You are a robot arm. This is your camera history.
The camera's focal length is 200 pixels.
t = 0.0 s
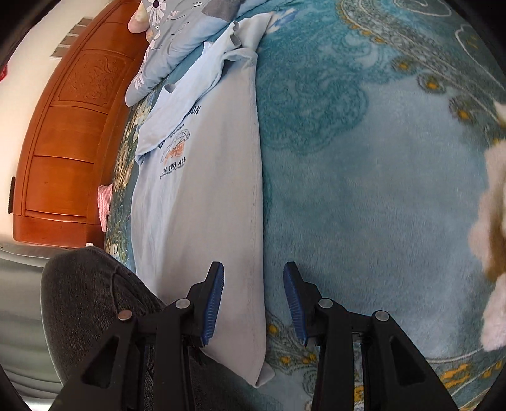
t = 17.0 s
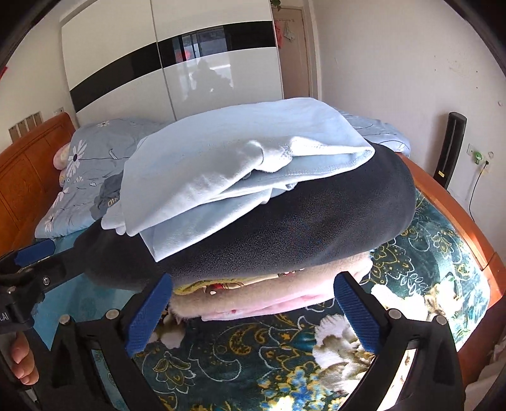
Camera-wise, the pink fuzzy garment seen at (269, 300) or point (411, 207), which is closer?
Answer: point (411, 207)
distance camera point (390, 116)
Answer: 1.524 m
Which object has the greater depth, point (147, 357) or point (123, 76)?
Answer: point (123, 76)
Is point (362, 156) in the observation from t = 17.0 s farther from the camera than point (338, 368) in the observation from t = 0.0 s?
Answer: yes
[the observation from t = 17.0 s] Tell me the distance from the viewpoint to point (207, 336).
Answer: 0.265 m
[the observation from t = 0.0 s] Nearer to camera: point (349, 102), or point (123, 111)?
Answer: point (349, 102)
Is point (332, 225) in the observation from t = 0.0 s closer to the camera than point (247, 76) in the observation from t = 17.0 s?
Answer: yes
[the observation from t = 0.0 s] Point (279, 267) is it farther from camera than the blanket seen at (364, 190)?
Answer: yes
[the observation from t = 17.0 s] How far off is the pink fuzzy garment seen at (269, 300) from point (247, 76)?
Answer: 1.803 m
